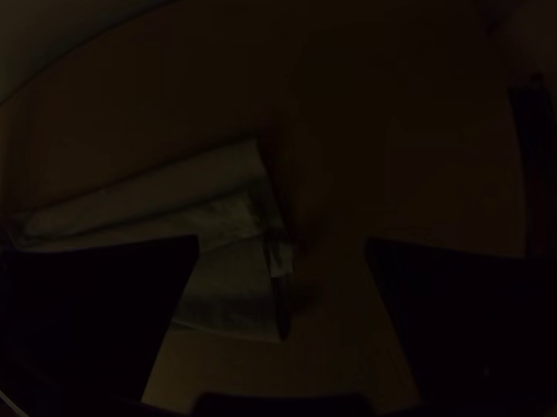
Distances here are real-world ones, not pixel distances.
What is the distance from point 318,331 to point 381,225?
0.125 metres

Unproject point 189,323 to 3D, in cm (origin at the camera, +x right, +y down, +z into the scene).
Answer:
(-9.3, 12.4, 25.2)

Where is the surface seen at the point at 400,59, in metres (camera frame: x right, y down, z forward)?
(0.124, -0.147, 0.216)

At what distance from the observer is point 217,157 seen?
23.8 cm

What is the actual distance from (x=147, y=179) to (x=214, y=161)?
0.077 m

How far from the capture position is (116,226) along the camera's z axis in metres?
0.256

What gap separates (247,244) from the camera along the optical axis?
0.773ft

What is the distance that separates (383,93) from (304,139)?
90 mm

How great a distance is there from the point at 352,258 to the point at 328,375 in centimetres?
14.8

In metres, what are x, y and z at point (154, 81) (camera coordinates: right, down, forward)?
(-0.135, -0.133, 0.239)

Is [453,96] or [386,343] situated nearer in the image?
[453,96]

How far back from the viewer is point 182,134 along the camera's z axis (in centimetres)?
24.2

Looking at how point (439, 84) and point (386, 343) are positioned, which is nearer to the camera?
point (439, 84)

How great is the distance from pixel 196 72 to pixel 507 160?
35.6 cm

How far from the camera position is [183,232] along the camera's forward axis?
0.249 metres

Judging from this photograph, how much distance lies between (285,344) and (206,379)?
0.118 meters

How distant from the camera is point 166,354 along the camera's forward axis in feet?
0.893

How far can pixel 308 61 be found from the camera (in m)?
0.225

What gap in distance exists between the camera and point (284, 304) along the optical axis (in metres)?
0.250

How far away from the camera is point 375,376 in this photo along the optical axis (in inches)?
9.98
